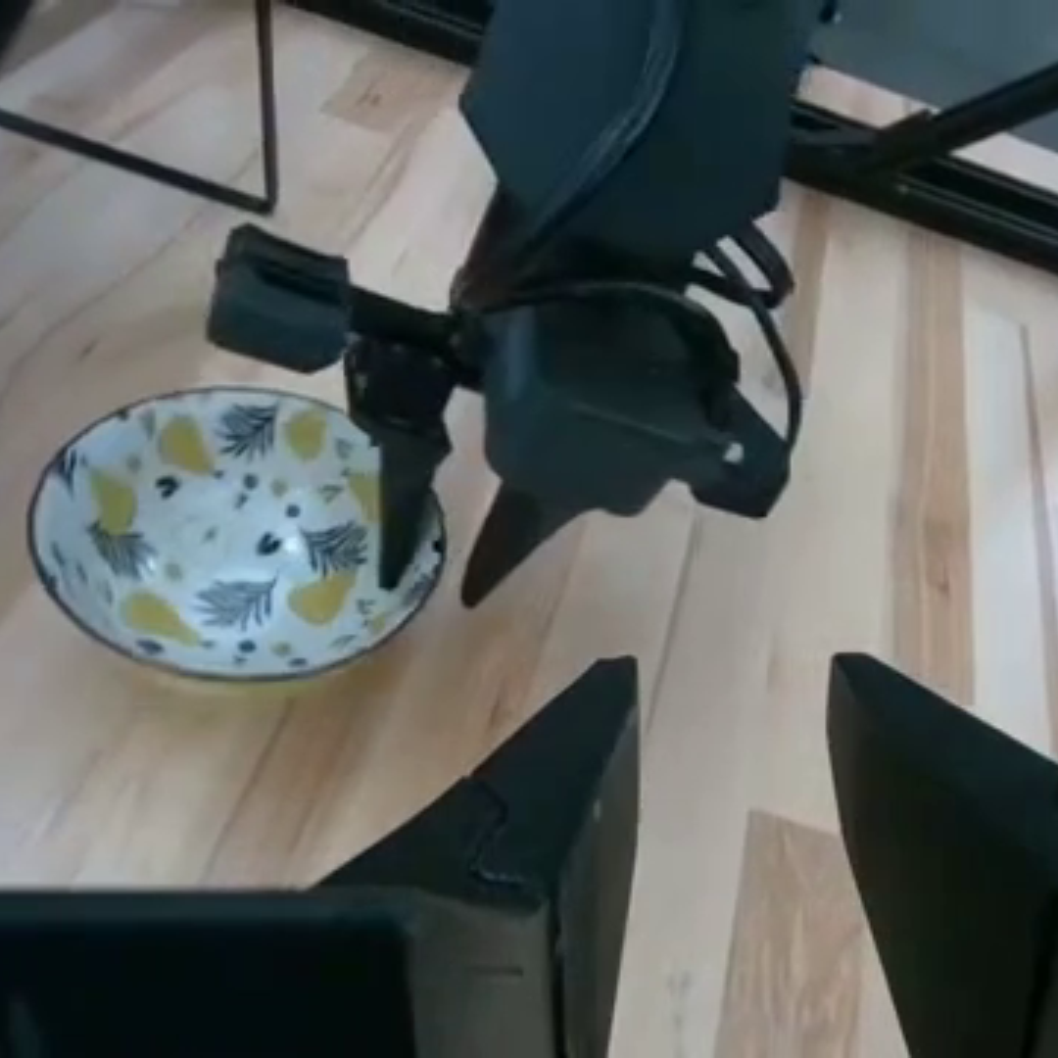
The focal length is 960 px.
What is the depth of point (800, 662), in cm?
39.2
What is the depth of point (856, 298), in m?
0.572
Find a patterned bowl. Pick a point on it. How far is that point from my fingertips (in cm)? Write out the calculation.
Where the fingertips would meet: pixel (744, 704), depth ≈ 11.0 cm
Patterned bowl: pixel (210, 498), depth ≈ 33.1 cm
Ahead = object depth - fingertip depth = 33.1 - 11.0 = 22.1 cm
Right of the fingertips ≈ -16.6 cm
Down from the fingertips ≈ -3.3 cm
Total distance = √(ahead² + right² + down²) = √(22.1² + (-16.6)² + (-3.3)²) = 27.8 cm
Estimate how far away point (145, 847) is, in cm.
28.4
